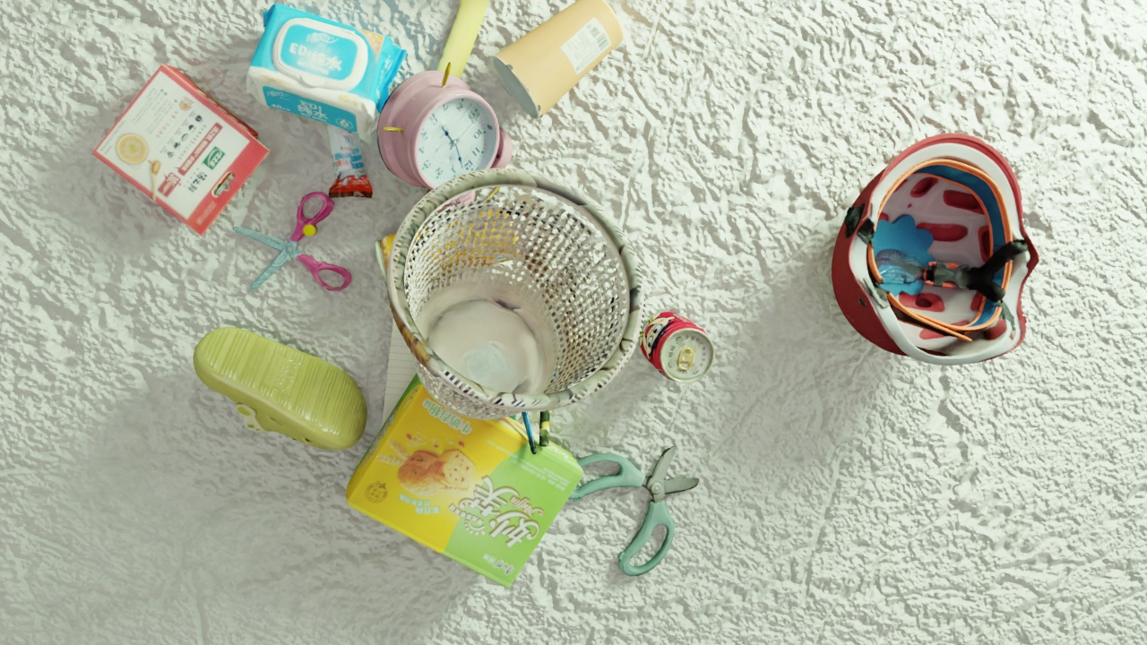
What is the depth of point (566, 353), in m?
0.913
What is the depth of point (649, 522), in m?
0.971
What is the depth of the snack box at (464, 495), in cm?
90.2
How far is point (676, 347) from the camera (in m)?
0.874
